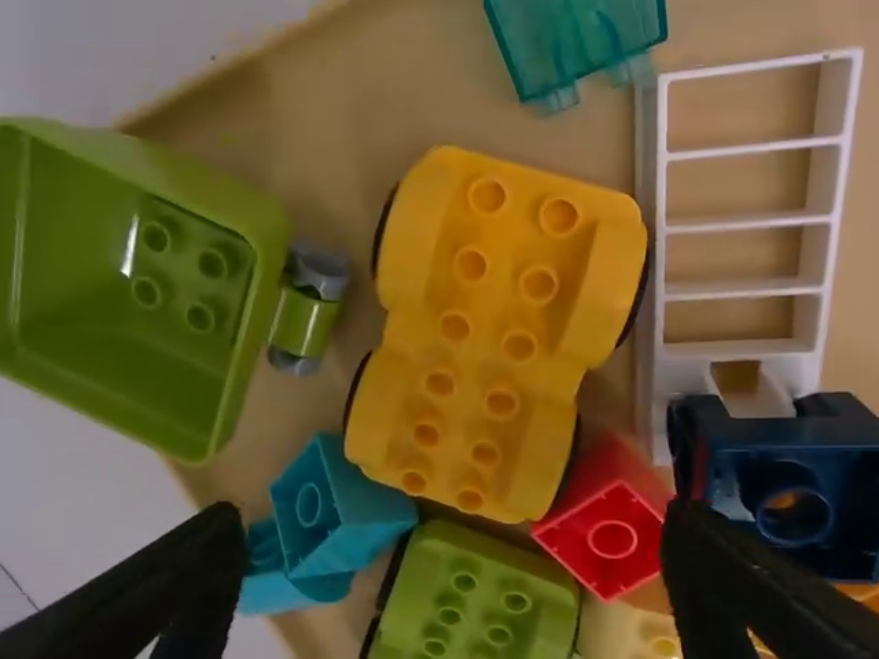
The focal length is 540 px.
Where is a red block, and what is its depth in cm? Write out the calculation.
Location: (604, 518)
Endpoints: (568, 569), (657, 473)
Span in pixels = √((657 − 568)² + (569 − 473)²) = 131 px
True span ≈ 3.6 cm
Distance = focal length × true span / span in pixels = 540 × 3.6 / 131 = 14.8 cm
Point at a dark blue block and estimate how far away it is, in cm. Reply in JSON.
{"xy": [789, 481], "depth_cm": 10.1}
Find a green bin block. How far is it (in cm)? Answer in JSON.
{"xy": [138, 288], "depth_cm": 13.7}
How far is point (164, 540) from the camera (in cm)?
7.5
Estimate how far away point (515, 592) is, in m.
0.163
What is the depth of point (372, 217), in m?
0.151
